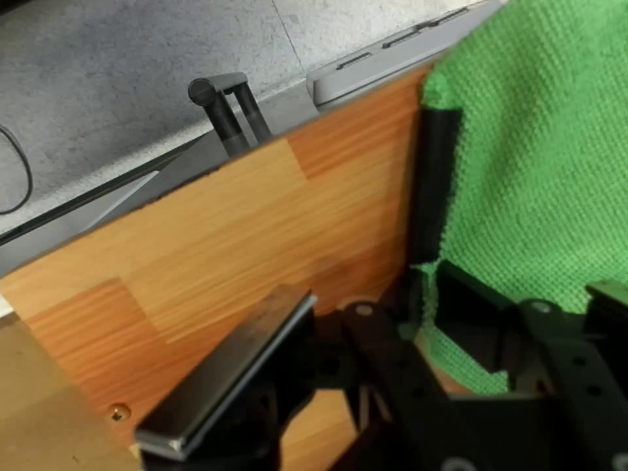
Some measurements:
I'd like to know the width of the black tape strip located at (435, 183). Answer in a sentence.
The span of the black tape strip located at (435, 183) from edge to edge is 1.3 cm.
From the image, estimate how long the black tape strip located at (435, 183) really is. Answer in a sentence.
Taking its longest dimension, the black tape strip located at (435, 183) measures about 5.0 cm.
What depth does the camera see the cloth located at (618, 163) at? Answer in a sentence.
From the viewpoint of this photo, the cloth located at (618, 163) is 15.5 cm away.
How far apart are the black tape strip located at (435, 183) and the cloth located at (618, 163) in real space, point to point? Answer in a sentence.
The direct distance between the black tape strip located at (435, 183) and the cloth located at (618, 163) works out to 5.9 cm.
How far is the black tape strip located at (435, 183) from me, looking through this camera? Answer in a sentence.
Seen from the camera, the black tape strip located at (435, 183) lies at a depth of 15.5 cm.
